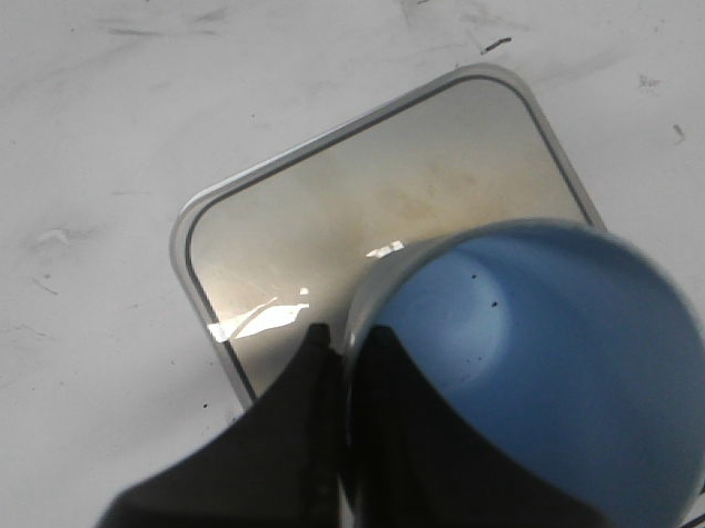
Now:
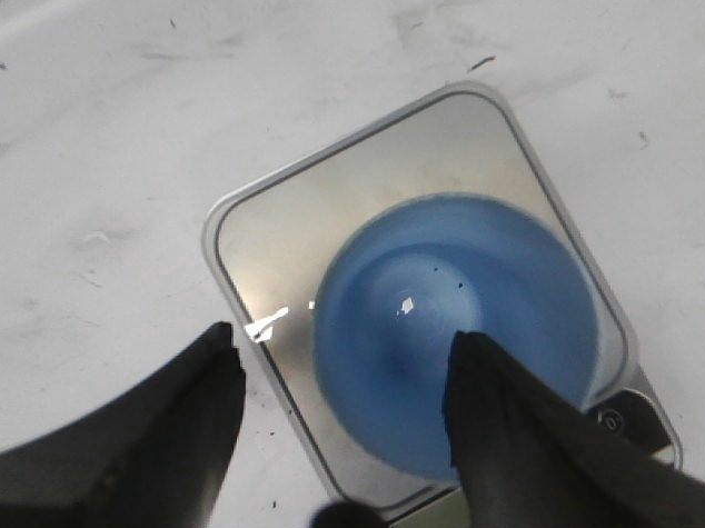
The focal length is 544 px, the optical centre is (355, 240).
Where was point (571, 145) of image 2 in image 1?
[597, 139]
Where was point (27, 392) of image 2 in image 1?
out of view
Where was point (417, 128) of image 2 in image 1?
[425, 117]
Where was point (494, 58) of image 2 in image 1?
[510, 39]
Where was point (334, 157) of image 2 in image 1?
[327, 149]
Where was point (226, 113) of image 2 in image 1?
[205, 97]
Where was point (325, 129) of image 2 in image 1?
[318, 117]
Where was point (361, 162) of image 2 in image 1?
[360, 156]
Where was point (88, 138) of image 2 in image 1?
[45, 123]
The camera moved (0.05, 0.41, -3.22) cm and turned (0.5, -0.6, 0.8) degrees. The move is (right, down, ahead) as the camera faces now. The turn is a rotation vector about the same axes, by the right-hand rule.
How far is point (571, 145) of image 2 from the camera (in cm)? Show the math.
Same point in image 1: (597, 139)
Lens distortion: small
With the camera's turn undone = (597, 139) rotated by (-0.5, 0.6, -0.8) degrees = (602, 140)
Disparity in x = 602 − 571 = 31 px
Pixels from centre = 602 − 355 = 247 px
Depth = (focal length × move right − pixels from centre × move ahead) ÷ disparity = (544 × 0.05 − 247 × (-3.22)) ÷ 31 = (27.2 − (-795.34)) ÷ 31 = 822.54 ÷ 31 = 26.5 cm
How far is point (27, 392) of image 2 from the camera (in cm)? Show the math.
Same point in image 1: out of view, so can't triangulate
Depth by eye ≈ 25.1 cm
